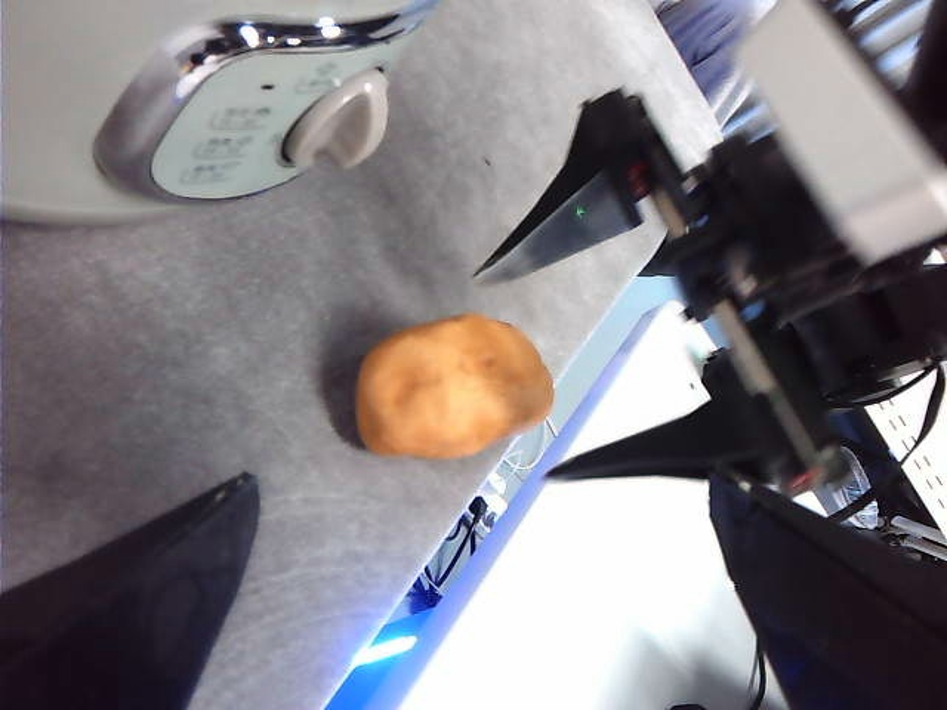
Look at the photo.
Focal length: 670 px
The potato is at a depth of 26.0 centimetres.
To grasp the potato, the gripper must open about 5.5 centimetres.
